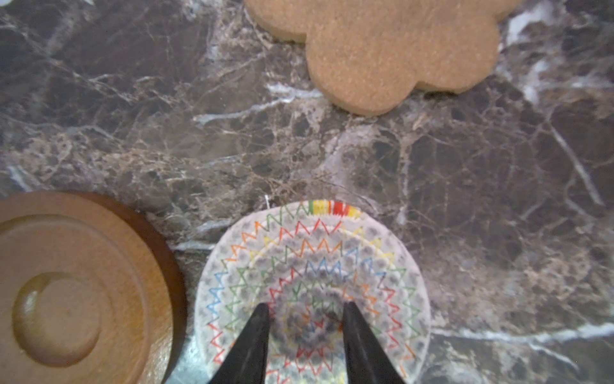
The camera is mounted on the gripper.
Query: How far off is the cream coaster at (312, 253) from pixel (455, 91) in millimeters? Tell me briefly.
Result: It's about 94 mm.
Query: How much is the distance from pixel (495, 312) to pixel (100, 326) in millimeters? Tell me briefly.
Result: 184 mm
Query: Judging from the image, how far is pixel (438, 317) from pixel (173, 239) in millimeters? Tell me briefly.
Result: I get 131 mm.
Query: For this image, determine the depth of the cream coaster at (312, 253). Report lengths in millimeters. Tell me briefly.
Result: About 97 mm.
